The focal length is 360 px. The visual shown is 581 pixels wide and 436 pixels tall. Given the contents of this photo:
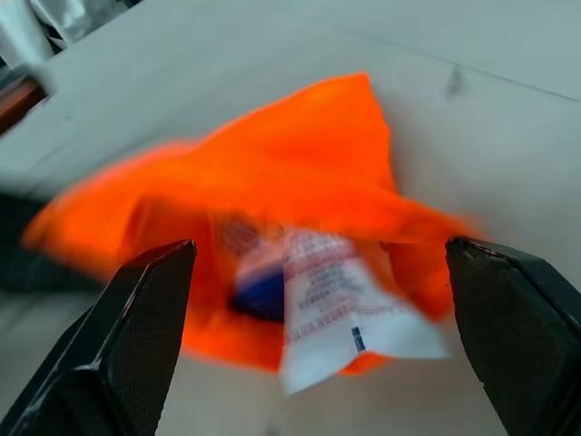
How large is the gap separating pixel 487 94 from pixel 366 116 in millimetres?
72

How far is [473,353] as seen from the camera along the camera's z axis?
8.2 cm

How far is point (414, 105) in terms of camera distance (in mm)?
206

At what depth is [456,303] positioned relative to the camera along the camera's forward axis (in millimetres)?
92

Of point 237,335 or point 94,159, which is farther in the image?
point 94,159

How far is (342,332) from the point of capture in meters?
0.103

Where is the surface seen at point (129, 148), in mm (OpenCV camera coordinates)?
(-126, -56, 286)

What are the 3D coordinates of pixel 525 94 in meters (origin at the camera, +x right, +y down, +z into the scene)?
(0.124, -0.064, 0.184)

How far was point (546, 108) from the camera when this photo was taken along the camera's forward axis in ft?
0.573

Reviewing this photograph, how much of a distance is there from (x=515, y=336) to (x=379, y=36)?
0.820ft

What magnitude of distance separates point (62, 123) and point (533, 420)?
43.1 cm

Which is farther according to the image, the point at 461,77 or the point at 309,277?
the point at 461,77

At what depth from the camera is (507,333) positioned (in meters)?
0.070

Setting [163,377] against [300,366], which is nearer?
[163,377]

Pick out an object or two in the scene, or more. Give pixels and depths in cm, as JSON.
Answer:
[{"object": "white tube", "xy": [339, 304], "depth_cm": 11.0}]

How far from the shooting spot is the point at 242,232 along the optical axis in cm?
13.5

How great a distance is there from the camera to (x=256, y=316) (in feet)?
0.428
